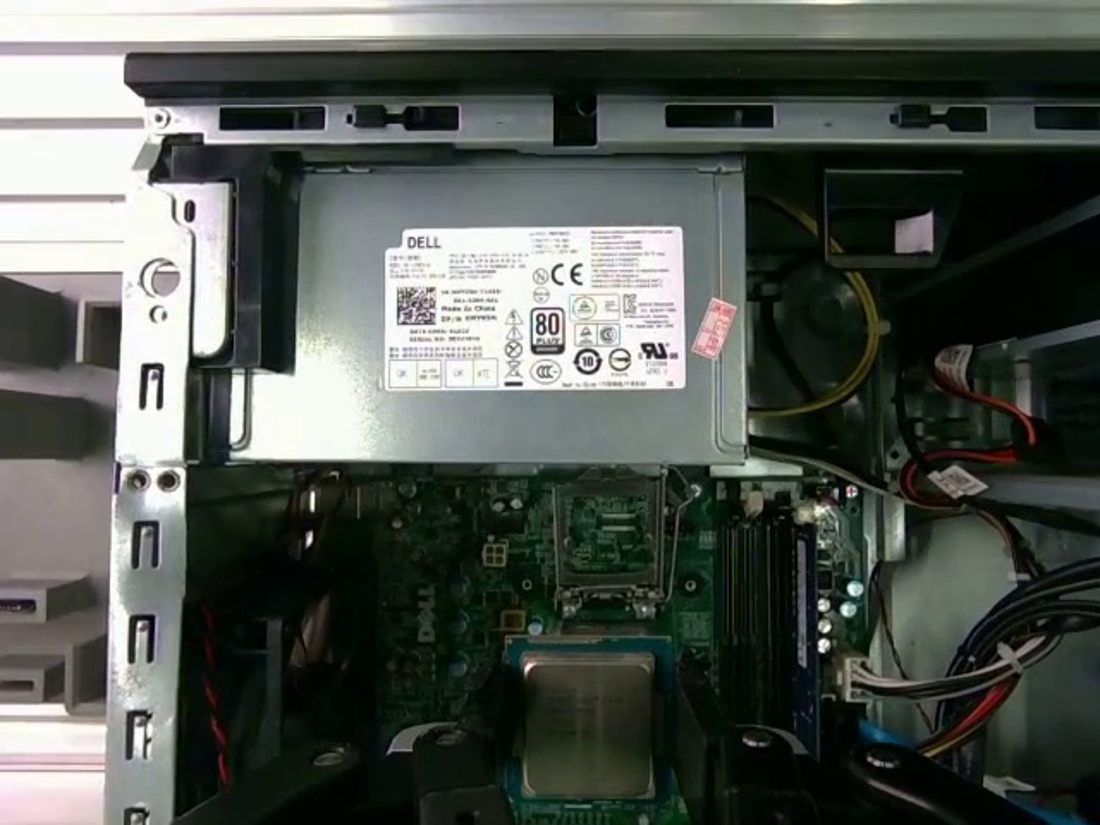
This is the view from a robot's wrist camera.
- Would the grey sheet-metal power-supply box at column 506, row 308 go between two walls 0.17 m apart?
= yes
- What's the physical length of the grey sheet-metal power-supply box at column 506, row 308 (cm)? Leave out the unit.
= 11
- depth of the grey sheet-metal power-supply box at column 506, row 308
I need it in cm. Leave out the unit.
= 18
